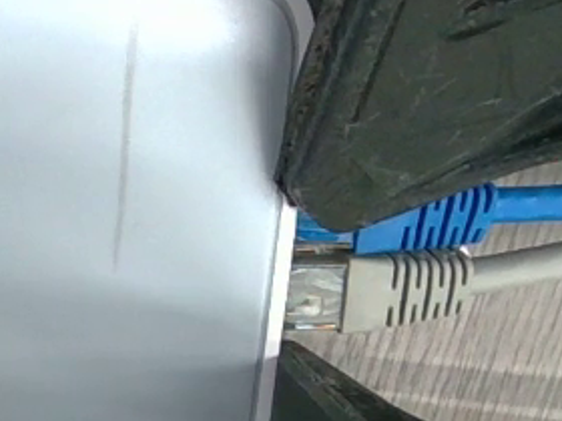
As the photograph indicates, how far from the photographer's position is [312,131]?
115 mm

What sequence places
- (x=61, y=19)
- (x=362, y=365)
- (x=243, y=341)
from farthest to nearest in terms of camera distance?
(x=362, y=365) → (x=243, y=341) → (x=61, y=19)

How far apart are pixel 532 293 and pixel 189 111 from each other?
9.1 centimetres

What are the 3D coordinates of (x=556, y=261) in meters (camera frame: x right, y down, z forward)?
(0.047, 0.009, 0.170)

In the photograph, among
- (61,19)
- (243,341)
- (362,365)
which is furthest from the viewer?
(362,365)

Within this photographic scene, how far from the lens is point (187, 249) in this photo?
0.418ft

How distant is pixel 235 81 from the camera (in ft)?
0.402

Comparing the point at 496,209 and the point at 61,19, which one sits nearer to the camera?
the point at 61,19

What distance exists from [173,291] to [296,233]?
0.067 feet

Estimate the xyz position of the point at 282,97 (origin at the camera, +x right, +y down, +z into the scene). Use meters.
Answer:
(0.000, -0.016, 0.125)

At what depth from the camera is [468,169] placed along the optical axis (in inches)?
4.76

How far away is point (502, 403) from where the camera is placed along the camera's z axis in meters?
0.189

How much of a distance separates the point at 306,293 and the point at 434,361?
0.047 m

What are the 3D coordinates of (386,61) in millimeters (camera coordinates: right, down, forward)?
(11, -17, 106)

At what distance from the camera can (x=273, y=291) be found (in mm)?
133

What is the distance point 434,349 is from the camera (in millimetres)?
180

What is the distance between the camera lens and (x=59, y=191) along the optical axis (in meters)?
0.119

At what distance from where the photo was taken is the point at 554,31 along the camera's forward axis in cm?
10.5

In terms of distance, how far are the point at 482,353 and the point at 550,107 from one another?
81 millimetres

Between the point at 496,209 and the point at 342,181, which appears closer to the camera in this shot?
the point at 342,181

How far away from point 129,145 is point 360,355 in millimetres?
74

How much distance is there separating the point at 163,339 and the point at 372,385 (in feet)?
0.196
